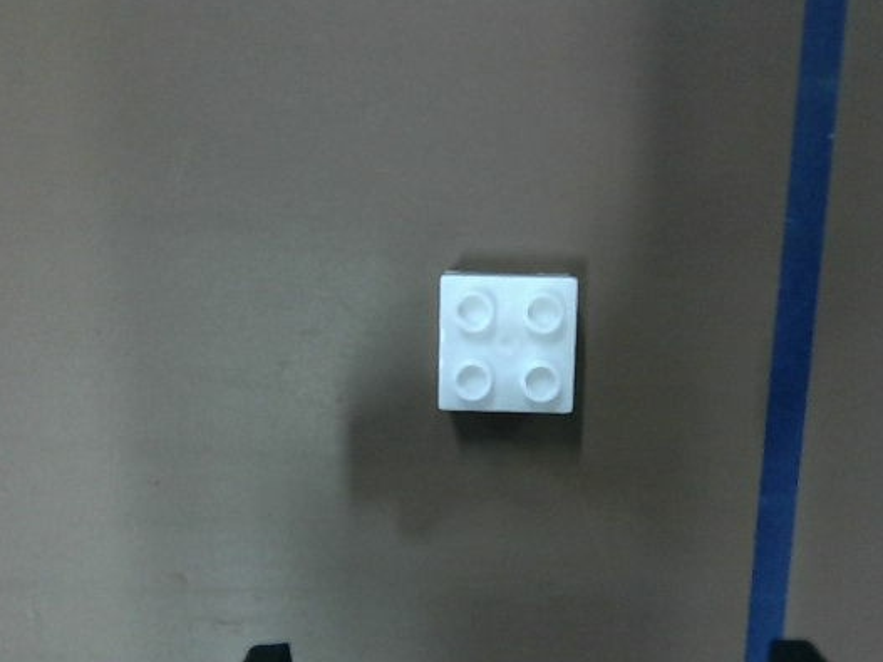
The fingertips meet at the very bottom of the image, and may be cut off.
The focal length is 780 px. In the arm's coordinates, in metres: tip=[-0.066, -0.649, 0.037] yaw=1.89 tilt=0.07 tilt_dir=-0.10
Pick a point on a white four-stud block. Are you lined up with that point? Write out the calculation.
White four-stud block: at (508, 325)
Spot straight below the gripper: (526, 571)
Error right in the image: about -0.004 m
Error up in the image: about 0.065 m
Image right, in the arm's axes = (cos(yaw), sin(yaw)) = (cos(1.89), sin(1.89)) = (-0.314, 0.949)
Image up, in the arm's axes = (-sin(yaw), cos(yaw)) = (-0.949, -0.314)
Move = error right * image right + error up * image up = -0.004 * (-0.314, 0.949) + 0.065 * (-0.949, -0.314) = (-0.060, -0.024) m
Target = tip + move = (-0.066, -0.649) + (-0.060, -0.024) = (-0.126, -0.673) m
Distance to move = sqrt((-0.060)^2 + (-0.024)^2) = 0.065 m
Lined up (within 0.02 m)? 0.065 >= 0.02, so no
